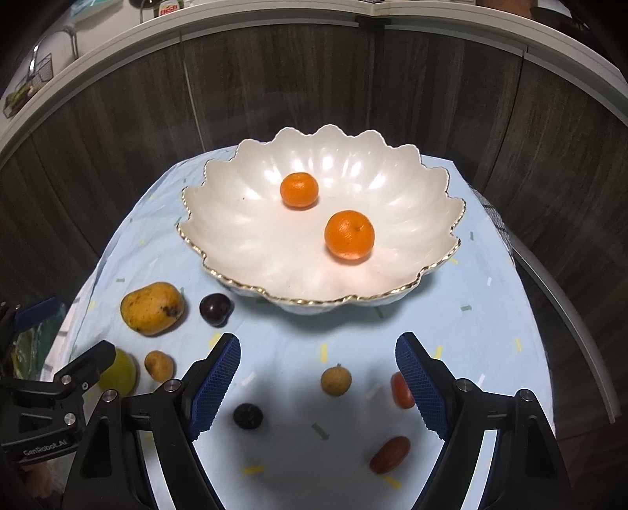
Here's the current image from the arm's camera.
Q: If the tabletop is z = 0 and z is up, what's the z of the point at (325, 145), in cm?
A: 4.9 centimeters
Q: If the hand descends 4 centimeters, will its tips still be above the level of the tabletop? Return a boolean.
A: true
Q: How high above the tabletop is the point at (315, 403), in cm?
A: 0.0 centimeters
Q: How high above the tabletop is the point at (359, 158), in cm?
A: 4.0 centimeters
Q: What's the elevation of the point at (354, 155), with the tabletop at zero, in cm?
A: 4.1 centimeters
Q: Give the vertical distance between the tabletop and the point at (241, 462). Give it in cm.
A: 0.0 centimeters
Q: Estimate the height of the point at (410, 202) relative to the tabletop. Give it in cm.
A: 2.4 centimeters
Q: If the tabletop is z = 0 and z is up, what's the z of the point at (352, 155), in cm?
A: 4.1 centimeters
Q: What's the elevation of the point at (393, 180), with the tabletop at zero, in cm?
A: 3.0 centimeters
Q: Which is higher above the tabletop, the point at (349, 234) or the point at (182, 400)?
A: the point at (182, 400)
